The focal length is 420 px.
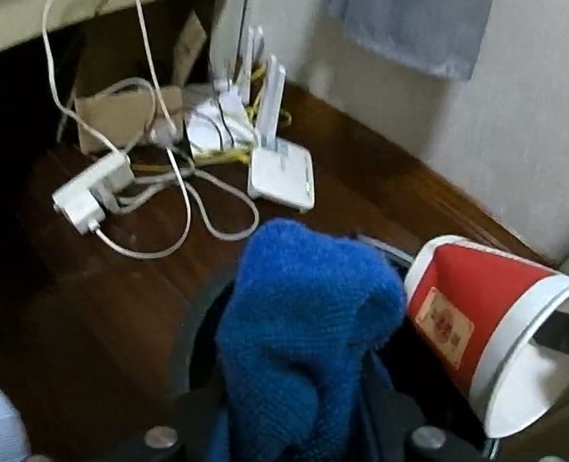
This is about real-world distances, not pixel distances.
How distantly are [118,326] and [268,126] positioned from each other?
43.5cm

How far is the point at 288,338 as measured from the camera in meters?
0.090

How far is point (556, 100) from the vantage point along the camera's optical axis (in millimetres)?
498

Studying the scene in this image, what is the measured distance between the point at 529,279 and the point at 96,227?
0.567 m

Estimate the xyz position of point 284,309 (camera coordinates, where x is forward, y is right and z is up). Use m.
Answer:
(0.094, 0.000, -0.018)

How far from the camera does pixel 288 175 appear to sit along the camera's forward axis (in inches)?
27.66

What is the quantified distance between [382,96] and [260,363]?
0.708 meters

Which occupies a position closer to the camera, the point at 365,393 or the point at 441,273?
the point at 365,393

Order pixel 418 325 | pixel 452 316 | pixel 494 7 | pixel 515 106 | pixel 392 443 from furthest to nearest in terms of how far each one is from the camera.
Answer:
pixel 515 106 > pixel 494 7 > pixel 418 325 > pixel 452 316 > pixel 392 443

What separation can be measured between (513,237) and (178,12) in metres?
0.806

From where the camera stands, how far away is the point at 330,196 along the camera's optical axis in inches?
29.10

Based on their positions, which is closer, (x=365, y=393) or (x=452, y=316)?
(x=365, y=393)

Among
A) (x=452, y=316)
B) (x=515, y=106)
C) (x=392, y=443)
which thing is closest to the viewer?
(x=392, y=443)

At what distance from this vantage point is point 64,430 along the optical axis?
0.407 metres

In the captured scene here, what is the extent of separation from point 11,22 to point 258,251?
58.7 centimetres

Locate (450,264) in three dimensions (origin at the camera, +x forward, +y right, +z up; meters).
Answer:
(0.178, 0.075, -0.014)

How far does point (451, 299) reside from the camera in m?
0.167

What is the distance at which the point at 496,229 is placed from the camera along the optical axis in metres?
0.675

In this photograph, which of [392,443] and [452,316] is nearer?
[392,443]

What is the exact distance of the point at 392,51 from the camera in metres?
0.448

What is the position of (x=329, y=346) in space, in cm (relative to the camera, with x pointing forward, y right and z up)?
(8.9, 1.0, -2.5)

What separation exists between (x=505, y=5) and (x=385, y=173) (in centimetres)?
38.5

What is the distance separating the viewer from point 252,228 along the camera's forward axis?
650mm
